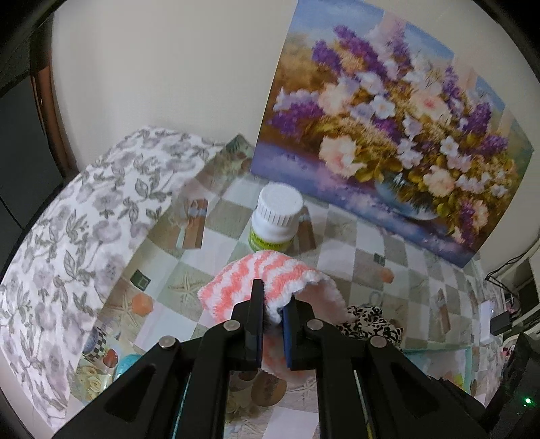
**Question:** closer one? the surface at (297, 375) / the surface at (362, 324)
**Answer:** surface at (297, 375)

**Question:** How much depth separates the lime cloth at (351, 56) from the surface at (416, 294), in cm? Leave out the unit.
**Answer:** lime cloth not visible

**Question:** How far from the camera would you say the surface at (155, 180) is, in cm? Leave out the unit.
**Answer:** 35.1

**Question:** Give a pixel on the pink-and-white striped fluffy cloth, and its distance along the optical axis in cm.
**Answer:** (267, 280), 11.4cm

